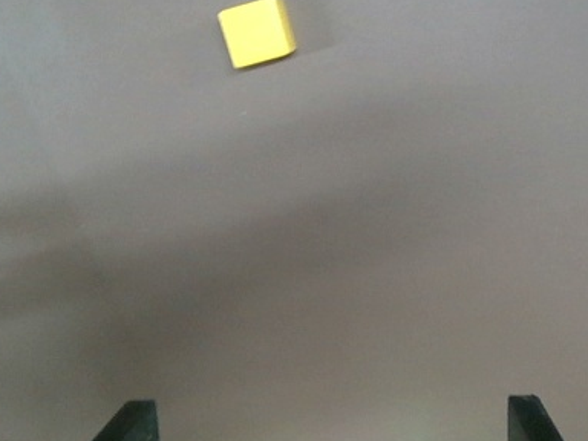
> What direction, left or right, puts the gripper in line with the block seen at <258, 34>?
Left.
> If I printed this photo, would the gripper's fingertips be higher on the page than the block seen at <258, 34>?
No.
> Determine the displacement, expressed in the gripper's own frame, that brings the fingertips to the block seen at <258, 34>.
Left by 3.4 inches, up by 6.0 inches, forward by 14.6 inches.
